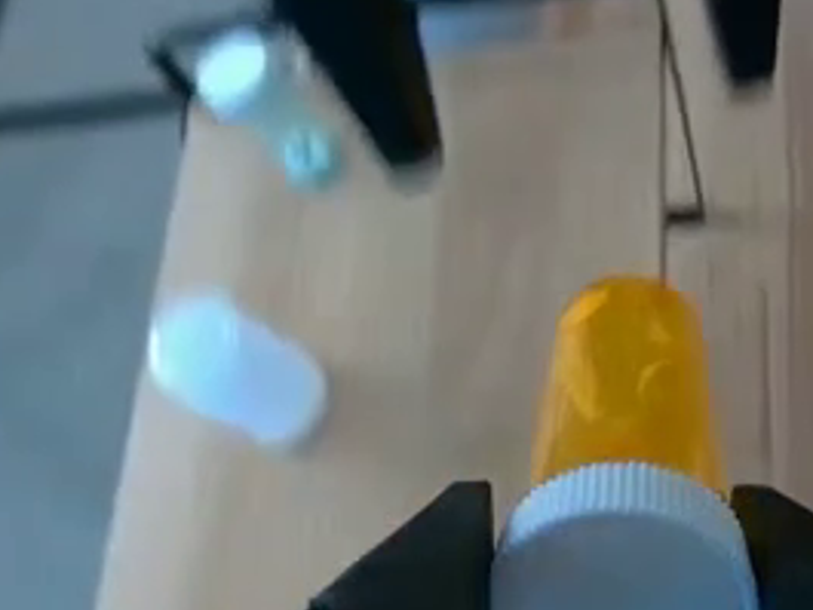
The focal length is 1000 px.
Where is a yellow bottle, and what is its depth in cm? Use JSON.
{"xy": [624, 580], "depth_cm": 8.9}
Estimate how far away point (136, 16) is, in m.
1.91
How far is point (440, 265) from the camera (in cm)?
35.4
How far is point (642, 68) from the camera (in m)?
0.36
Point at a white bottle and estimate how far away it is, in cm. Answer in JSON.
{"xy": [234, 369], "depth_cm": 30.1}
